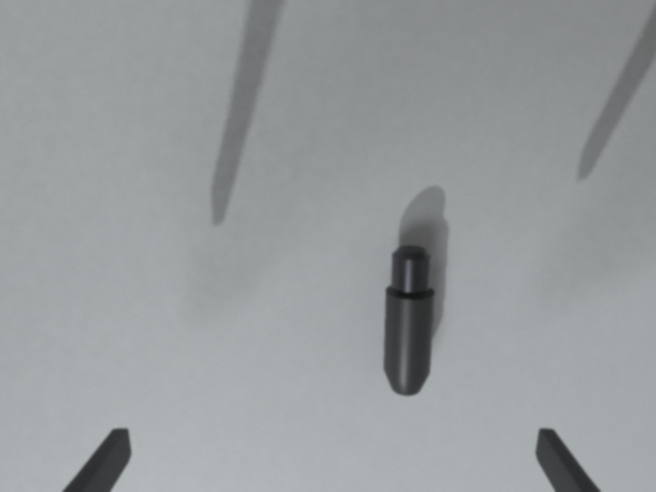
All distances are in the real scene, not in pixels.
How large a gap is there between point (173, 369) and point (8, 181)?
0.244 ft

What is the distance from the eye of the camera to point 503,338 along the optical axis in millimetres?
159

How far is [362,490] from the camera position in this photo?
0.172 metres

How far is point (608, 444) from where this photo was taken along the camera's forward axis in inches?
6.86

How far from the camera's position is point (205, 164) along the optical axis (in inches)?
5.39

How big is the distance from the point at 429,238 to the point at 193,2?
98 mm

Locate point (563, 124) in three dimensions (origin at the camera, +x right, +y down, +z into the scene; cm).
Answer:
(7.6, -3.9, 14.0)

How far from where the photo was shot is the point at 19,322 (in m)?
0.146

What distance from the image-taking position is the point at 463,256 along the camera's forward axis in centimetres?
15.0

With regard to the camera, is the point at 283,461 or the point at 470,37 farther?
the point at 283,461

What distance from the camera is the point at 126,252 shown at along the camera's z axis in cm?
14.2

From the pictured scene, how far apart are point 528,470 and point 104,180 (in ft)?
0.610

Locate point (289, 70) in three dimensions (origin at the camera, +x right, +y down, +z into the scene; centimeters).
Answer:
(-1.1, -5.1, 13.1)

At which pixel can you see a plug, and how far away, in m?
(408, 320), 0.137 m

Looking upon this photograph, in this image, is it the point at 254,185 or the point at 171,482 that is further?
the point at 171,482

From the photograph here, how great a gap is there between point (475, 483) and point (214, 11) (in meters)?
0.188

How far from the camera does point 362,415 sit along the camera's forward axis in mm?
163
